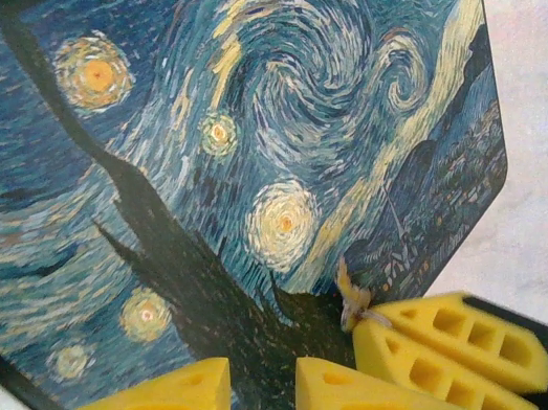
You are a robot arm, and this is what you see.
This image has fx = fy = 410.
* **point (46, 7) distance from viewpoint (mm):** 89
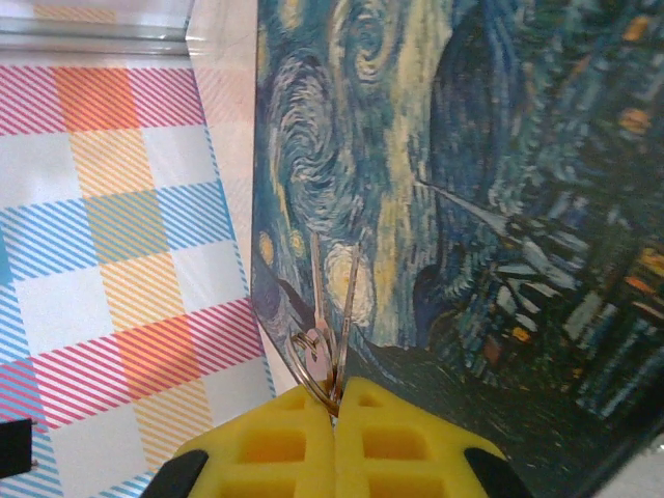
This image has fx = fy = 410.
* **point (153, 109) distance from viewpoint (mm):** 568
